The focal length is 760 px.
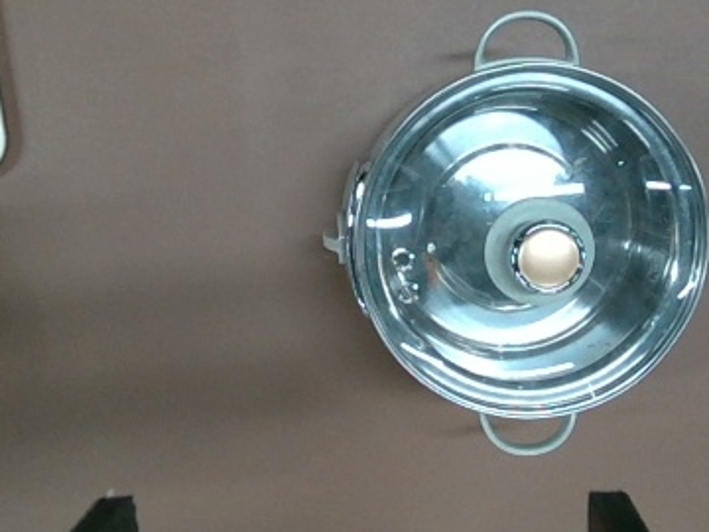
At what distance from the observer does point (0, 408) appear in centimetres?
67.9

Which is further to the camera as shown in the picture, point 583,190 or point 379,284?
point 583,190

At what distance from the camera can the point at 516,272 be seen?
465mm

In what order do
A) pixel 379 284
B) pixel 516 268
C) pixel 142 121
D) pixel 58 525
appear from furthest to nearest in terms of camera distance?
pixel 58 525, pixel 142 121, pixel 379 284, pixel 516 268

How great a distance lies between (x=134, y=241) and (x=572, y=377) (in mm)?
371

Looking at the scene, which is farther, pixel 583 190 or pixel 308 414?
pixel 308 414

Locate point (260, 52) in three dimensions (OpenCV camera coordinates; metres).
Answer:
(-0.076, -0.175, 0.623)

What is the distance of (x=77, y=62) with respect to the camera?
631 mm

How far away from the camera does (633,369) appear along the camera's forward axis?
0.523m

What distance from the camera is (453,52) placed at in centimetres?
61.6

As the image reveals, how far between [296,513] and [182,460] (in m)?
0.110

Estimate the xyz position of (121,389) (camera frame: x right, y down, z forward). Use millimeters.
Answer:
(-198, 104, 672)

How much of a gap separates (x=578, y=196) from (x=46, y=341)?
459mm

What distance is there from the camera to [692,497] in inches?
26.23

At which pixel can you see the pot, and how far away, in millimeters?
(528, 247), 457 millimeters

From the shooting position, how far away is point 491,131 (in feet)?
1.919

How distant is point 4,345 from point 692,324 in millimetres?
589

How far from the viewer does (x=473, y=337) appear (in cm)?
57.0
